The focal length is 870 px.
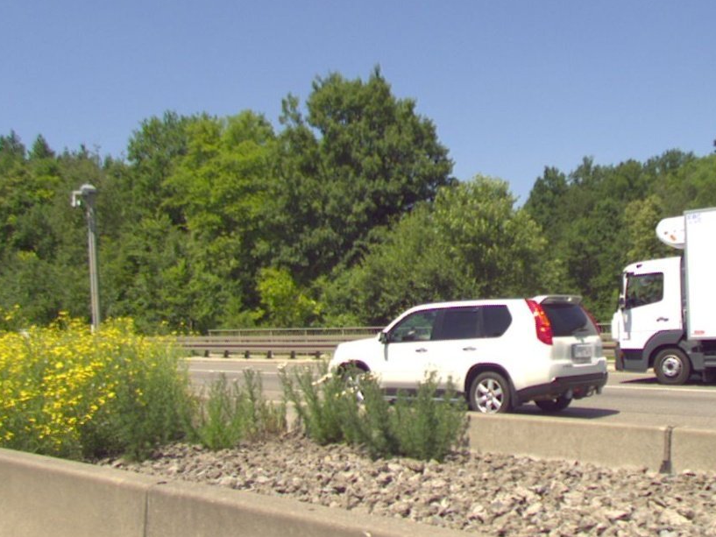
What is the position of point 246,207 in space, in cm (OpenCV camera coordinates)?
(-632, -337, 5119)

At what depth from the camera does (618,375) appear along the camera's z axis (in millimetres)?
10744

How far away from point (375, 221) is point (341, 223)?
2572mm

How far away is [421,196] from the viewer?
37105 mm

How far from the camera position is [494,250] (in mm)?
29045

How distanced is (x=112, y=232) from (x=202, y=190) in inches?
784

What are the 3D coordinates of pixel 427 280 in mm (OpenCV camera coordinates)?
(2361, 402, 29504)

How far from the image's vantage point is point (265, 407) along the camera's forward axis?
21.1 ft

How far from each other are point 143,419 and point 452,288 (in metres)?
24.0

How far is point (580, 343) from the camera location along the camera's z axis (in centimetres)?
1097

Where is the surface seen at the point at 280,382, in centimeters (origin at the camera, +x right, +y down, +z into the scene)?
(-52, 76, 602)

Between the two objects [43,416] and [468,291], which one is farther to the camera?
[468,291]

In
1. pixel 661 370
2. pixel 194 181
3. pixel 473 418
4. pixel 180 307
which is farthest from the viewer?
pixel 194 181

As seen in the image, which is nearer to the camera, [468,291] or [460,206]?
[468,291]

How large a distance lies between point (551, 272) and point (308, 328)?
1231cm

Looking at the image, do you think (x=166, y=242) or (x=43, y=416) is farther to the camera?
(x=166, y=242)

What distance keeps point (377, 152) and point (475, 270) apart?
812cm

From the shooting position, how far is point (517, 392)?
37.8 feet

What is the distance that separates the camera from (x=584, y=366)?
10.8m

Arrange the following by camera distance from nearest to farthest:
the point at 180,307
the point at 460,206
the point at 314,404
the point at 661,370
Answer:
1. the point at 314,404
2. the point at 661,370
3. the point at 460,206
4. the point at 180,307

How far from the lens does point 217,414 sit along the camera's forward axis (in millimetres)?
5764

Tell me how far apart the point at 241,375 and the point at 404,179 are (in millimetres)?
30258

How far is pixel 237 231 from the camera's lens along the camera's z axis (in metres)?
52.8
